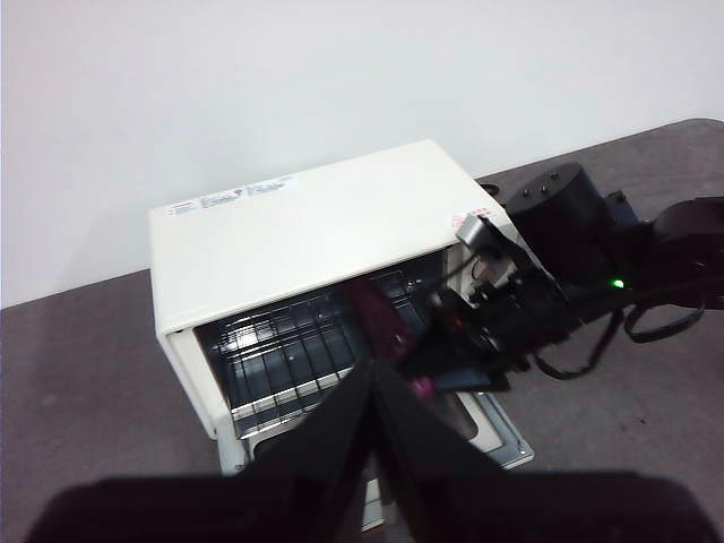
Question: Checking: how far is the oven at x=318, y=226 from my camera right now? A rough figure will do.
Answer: 0.54 m

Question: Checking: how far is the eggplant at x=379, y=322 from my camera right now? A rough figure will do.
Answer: 0.57 m

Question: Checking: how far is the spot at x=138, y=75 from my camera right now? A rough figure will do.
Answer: 0.67 m

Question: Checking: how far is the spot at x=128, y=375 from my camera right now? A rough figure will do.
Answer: 0.68 m

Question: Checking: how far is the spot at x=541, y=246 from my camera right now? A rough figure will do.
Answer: 0.38 m

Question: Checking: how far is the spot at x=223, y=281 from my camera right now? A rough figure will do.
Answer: 0.48 m

